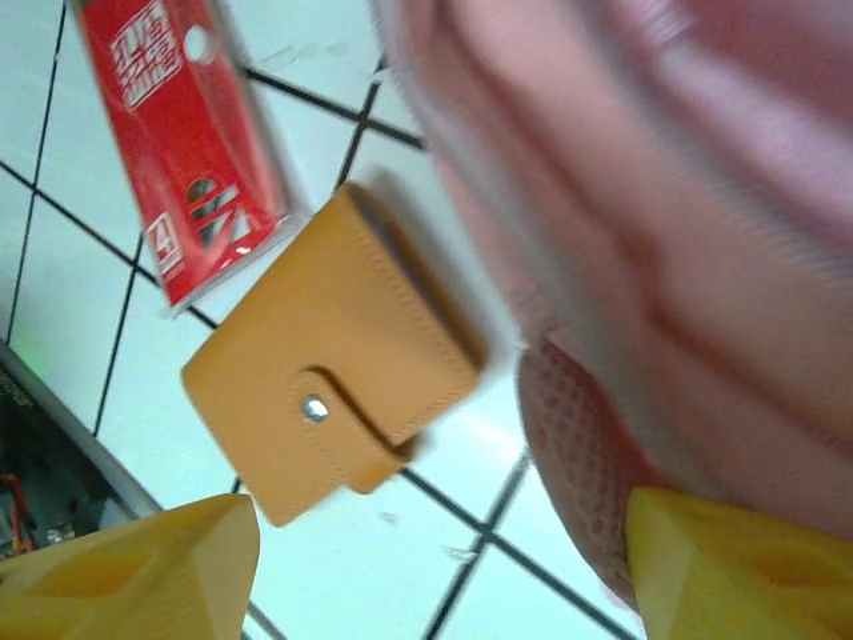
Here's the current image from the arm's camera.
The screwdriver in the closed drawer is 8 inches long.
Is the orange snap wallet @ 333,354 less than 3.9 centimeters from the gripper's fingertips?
no
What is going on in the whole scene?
Two yellow gripper fingers reach in from the bottom over a white tiled surface with dark grout lines. A tan snap wallet lies near the middle with a red plastic-wrapped packet above it to the left. A blurry pink object fills much of the right side, and something dark is at the lower left.
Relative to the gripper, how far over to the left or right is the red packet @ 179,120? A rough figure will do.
Lining my fingers up with the red packet @ 179,120 takes a sideways move of 10 centimeters to the left.
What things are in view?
There is a tan snap wallet, a red packet, a large blurry pink object, yellow gripper fingers and a white tiled surface with dark lines.
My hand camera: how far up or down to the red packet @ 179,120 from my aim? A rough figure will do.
On the wrist cam picture, the red packet @ 179,120 is away from where the fingers aim, vertically, by 5 centimeters up.
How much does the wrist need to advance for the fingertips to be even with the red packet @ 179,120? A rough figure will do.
The forward offset of the red packet @ 179,120 from the gripper's fingertips along the gripper's axis is 16 centimeters.
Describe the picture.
A tan wallet with a snap lies on white tiles beside a red packet, with a blurry pink object close to the camera.
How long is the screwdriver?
The screwdriver is 8 inches long.
